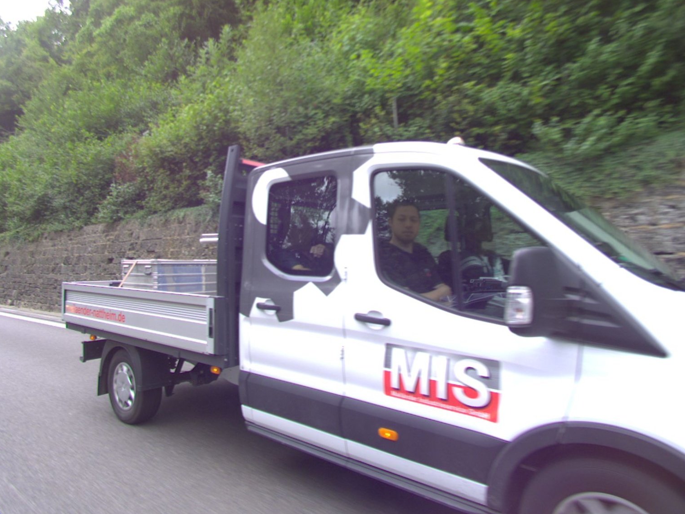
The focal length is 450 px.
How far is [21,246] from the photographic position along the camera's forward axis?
709 inches

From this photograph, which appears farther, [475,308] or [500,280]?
[500,280]

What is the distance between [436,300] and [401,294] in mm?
181

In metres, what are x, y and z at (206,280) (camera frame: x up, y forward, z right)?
(-0.17, 3.36, -1.03)

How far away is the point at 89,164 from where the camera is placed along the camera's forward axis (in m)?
14.4

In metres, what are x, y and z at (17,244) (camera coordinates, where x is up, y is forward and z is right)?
(0.50, 18.32, -13.72)

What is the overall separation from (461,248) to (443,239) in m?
0.17

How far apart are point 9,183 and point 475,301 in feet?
83.6

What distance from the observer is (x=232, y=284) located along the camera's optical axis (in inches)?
124

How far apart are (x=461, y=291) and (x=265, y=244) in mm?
1333

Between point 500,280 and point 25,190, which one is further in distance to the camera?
point 25,190

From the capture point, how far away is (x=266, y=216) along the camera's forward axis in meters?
3.10

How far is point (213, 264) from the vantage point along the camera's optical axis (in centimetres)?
335

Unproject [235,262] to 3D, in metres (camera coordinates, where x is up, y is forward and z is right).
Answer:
(-0.04, 3.41, -0.82)

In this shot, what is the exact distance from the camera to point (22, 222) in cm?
1882

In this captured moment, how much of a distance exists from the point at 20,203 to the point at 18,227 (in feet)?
4.33

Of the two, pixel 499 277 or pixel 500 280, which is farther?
pixel 499 277

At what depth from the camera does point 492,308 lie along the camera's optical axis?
8.06 ft

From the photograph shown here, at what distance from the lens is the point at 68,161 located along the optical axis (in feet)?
53.2

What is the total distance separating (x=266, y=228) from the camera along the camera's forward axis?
3.02 metres

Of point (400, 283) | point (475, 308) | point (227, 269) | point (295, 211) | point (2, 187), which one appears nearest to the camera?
point (475, 308)

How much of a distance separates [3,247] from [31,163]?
491 cm

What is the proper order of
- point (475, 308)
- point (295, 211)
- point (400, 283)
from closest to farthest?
point (475, 308)
point (400, 283)
point (295, 211)
